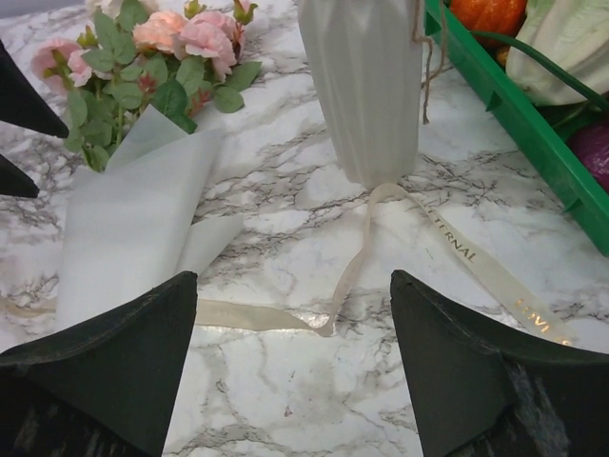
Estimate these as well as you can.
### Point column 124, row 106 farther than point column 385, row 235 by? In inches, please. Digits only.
4

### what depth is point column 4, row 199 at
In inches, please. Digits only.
20

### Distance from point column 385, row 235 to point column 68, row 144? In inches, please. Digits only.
16

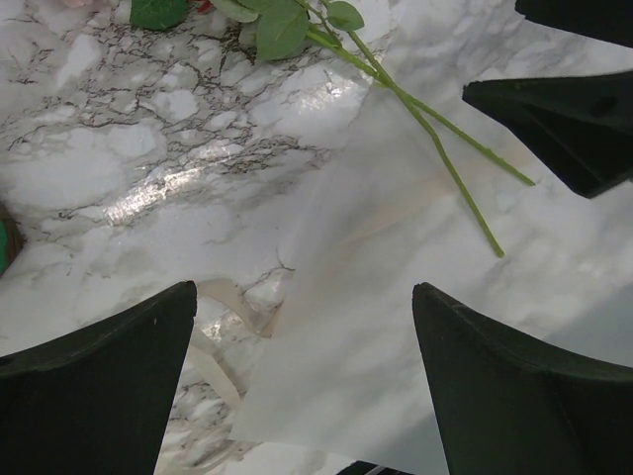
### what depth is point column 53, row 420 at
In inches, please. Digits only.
3

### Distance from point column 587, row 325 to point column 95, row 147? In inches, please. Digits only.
20

